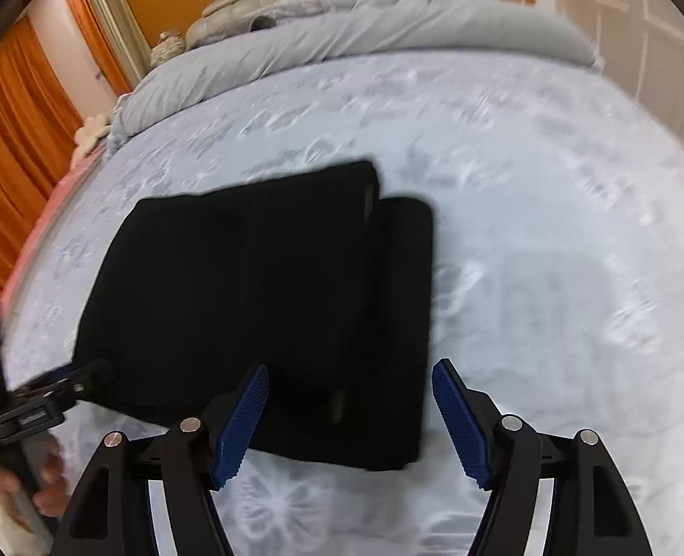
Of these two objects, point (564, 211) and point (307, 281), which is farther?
point (564, 211)

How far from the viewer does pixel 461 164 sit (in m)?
0.252

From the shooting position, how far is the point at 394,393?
0.143 metres

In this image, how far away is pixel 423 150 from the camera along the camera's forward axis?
0.911ft

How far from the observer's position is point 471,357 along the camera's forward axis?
0.155 m

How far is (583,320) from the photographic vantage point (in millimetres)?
143

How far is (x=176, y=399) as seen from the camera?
0.146 metres

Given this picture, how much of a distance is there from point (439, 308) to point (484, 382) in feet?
0.184

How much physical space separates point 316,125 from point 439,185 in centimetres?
22.0

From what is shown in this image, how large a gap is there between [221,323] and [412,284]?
0.118 meters

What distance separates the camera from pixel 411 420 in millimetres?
135

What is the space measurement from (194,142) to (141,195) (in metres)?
0.155

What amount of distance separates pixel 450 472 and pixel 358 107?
441 millimetres

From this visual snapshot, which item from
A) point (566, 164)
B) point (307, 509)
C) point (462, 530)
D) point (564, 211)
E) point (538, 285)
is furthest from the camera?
point (566, 164)

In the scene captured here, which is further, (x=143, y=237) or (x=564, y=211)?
(x=143, y=237)

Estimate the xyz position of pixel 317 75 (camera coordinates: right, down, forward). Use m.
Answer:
(-0.059, -0.466, 0.549)

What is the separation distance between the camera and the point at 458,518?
104 millimetres

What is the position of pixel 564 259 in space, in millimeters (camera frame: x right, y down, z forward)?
(166, -17, 170)

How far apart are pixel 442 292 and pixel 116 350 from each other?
0.821ft

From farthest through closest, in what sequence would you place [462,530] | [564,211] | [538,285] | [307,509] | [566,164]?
1. [566,164]
2. [564,211]
3. [538,285]
4. [307,509]
5. [462,530]

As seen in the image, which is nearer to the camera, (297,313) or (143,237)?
(297,313)

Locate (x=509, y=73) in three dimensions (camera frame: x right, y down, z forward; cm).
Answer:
(32.5, -41.1, 39.6)

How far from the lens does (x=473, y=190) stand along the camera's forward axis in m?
0.229
